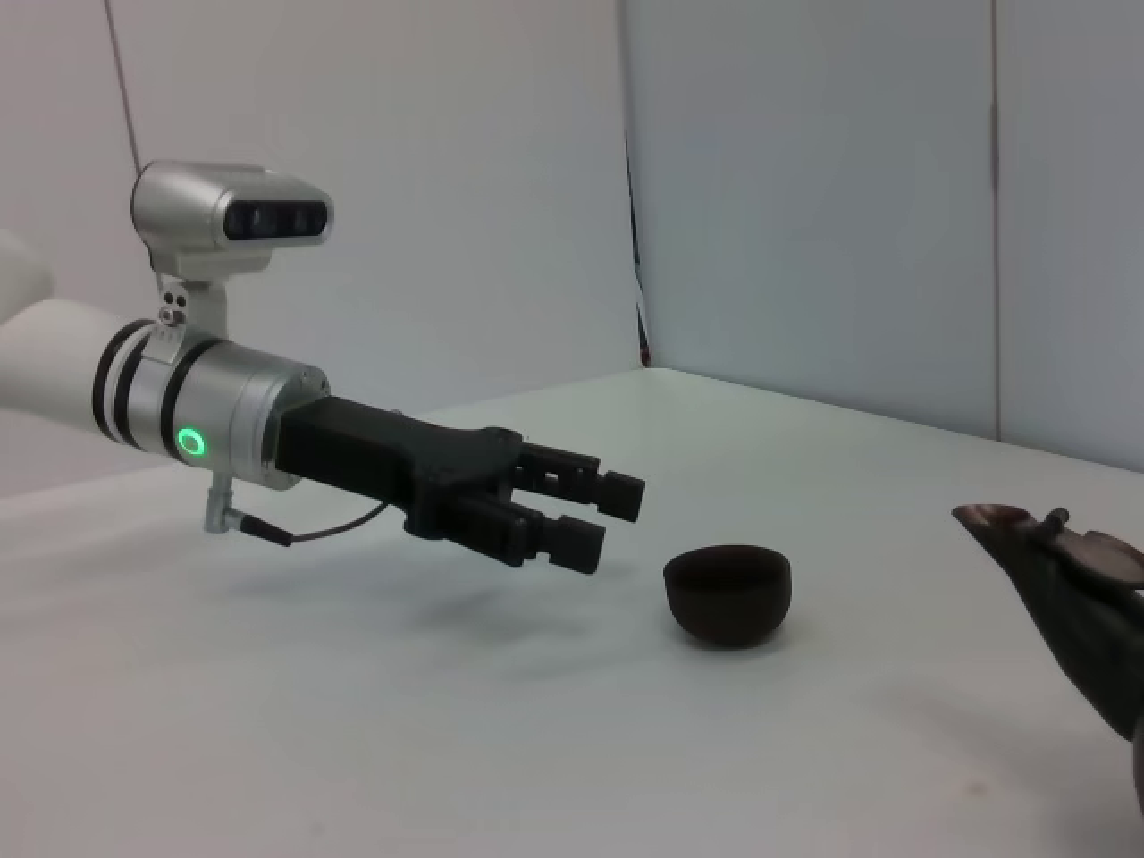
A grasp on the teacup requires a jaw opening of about 0.049 meters.
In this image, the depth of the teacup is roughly 0.420 meters.
